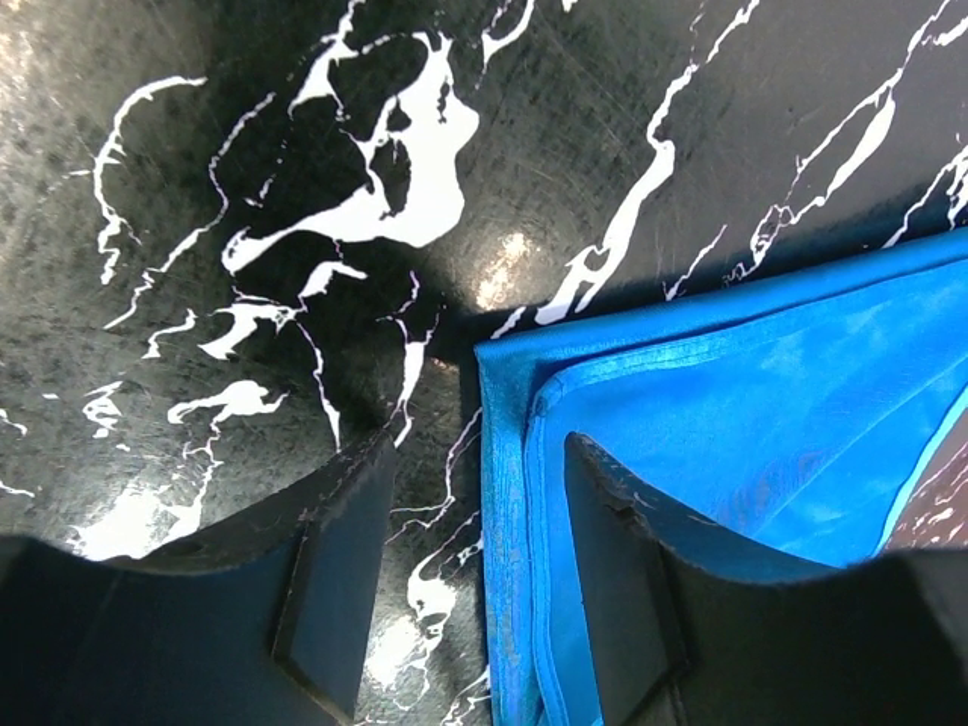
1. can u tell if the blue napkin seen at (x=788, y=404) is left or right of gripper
Right!
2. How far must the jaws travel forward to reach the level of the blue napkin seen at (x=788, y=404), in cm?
Something like 4.4 cm.
